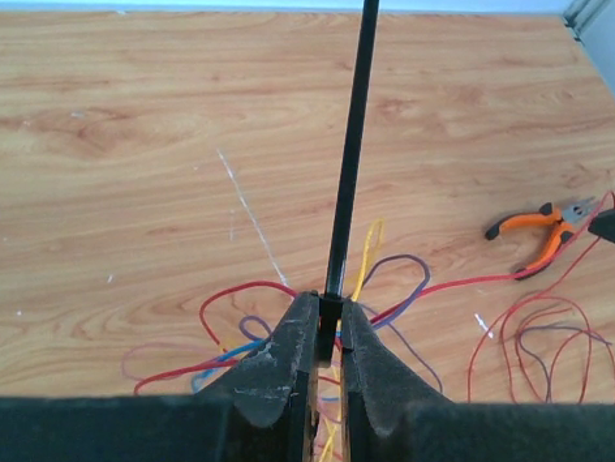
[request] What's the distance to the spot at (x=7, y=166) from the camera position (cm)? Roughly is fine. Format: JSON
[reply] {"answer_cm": 42}
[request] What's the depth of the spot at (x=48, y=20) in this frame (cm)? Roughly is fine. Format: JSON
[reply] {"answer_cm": 50}
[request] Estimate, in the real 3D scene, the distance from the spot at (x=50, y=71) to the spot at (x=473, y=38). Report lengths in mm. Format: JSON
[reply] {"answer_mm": 508}
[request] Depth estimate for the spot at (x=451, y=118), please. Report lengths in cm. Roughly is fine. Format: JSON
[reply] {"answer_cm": 58}
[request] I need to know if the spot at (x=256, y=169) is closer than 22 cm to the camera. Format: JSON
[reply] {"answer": false}
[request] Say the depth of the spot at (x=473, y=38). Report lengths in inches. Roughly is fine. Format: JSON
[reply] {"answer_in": 26}
